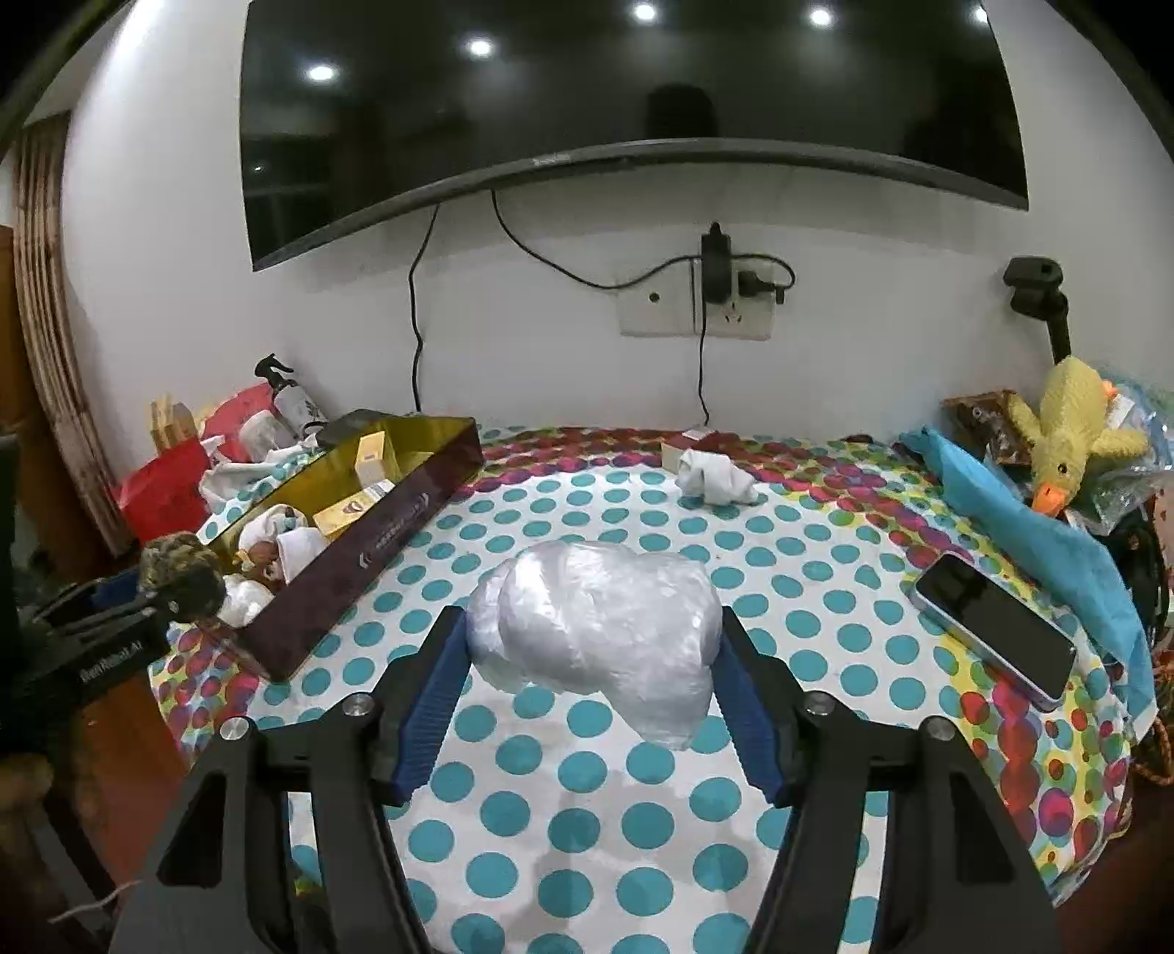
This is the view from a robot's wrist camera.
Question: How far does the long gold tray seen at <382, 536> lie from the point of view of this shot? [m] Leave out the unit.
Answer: 0.344

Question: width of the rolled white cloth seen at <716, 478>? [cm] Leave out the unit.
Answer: 4.5

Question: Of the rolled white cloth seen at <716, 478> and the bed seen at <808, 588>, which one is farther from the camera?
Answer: rolled white cloth

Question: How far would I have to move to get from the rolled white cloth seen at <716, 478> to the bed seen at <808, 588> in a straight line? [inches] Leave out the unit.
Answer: 4.7

